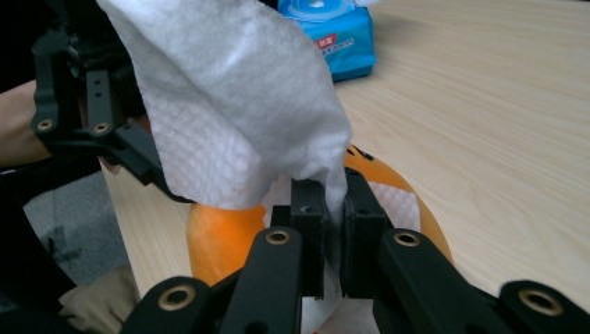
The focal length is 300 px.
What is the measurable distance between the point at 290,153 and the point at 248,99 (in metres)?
0.020

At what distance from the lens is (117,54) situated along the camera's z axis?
0.161 metres

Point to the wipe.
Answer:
(230,105)

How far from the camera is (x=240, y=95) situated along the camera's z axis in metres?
0.074

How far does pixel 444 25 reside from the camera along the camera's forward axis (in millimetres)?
419

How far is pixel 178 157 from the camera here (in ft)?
0.315

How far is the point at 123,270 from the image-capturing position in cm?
36.5

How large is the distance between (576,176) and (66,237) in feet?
5.098

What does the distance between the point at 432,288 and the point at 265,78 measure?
0.057 metres

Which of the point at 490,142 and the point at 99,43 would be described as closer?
the point at 99,43

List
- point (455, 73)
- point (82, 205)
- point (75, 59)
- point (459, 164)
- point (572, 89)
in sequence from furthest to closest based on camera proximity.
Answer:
1. point (82, 205)
2. point (455, 73)
3. point (572, 89)
4. point (459, 164)
5. point (75, 59)

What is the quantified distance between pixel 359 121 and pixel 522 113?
0.148 metres

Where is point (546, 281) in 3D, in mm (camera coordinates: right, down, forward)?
(151, 69, 181)

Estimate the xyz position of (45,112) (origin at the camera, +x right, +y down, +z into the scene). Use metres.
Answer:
(-0.113, -0.025, 0.135)

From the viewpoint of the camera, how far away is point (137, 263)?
0.258 meters

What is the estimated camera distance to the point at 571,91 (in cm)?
28.2

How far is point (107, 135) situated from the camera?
5.18 inches

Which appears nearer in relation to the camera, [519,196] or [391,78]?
[519,196]
